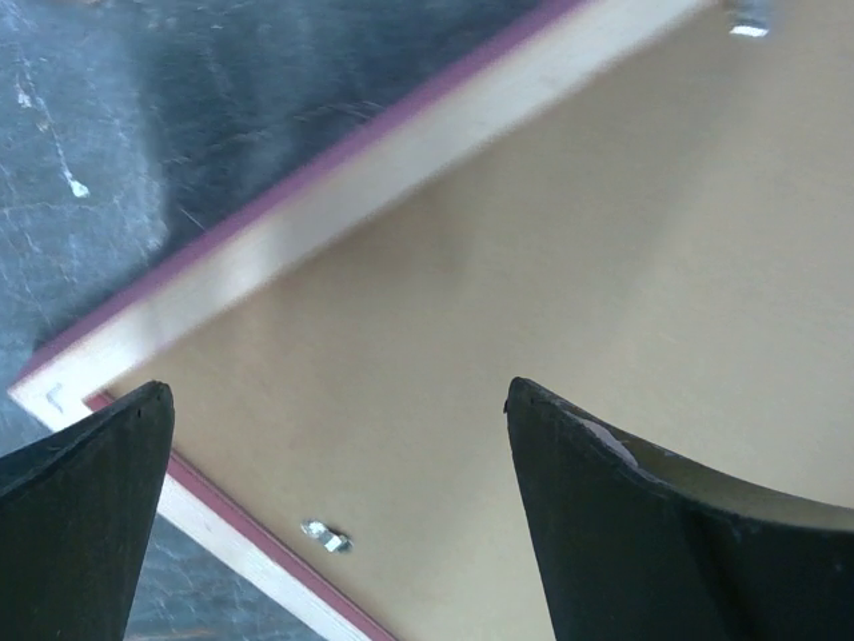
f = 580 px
How far off is the small metal clip from whoever took this picture? [centimeters]
Answer:
24.1 cm
how far is the small metal clip off the gripper centerline, left or right? [centimeters]
Answer:
0.7 cm to the left
